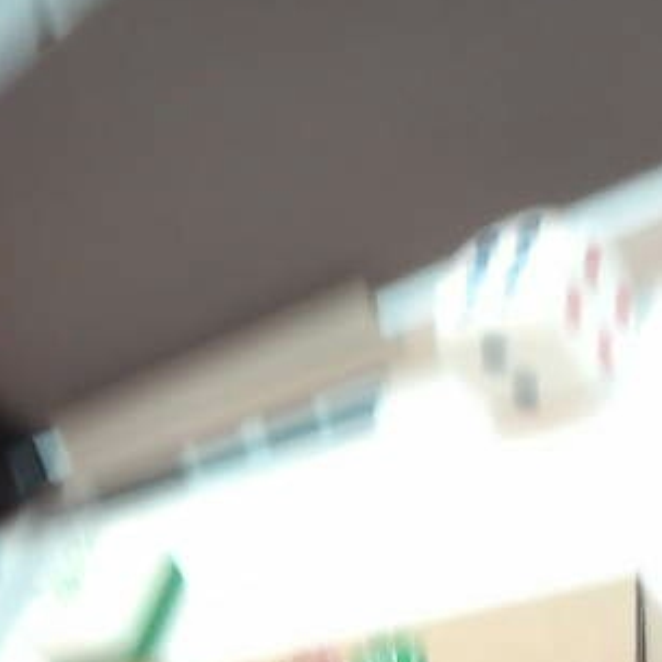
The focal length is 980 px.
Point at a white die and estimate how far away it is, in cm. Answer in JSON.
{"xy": [532, 300], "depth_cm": 52.4}
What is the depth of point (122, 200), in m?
0.759
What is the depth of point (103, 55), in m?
0.674
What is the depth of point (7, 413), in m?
1.005
